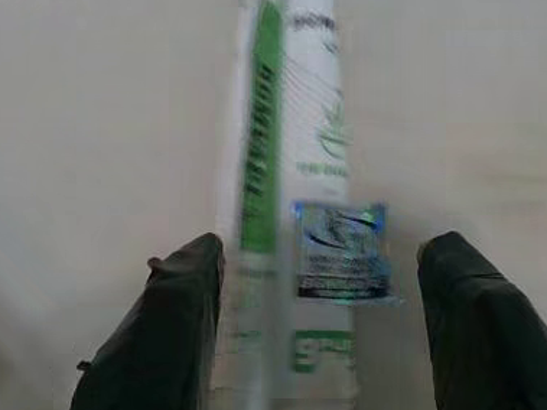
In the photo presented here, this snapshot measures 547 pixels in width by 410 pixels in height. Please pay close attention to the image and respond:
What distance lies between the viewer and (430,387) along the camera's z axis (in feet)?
0.357

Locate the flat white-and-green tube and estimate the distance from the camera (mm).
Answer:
[295, 179], 122 mm

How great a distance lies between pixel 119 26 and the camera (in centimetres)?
15.9

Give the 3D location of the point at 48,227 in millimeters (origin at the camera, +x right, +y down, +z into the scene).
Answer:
(-53, 5, 137)

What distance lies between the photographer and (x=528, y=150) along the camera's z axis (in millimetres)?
129

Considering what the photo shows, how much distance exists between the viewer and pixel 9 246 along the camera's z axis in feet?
0.455

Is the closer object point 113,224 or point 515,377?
point 515,377

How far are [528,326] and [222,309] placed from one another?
0.183ft

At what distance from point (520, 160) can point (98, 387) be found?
0.100m

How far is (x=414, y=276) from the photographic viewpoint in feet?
0.388

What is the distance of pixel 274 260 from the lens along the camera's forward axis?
0.115 metres

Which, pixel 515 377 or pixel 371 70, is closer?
pixel 515 377

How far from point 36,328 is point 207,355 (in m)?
0.069

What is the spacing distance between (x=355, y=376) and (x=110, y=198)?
0.068m

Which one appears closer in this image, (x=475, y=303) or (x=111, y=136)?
(x=475, y=303)

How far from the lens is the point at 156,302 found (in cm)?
8.0

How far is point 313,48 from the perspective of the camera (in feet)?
0.431

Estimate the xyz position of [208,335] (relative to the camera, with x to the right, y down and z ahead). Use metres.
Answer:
(-0.009, 0.018, 0.084)
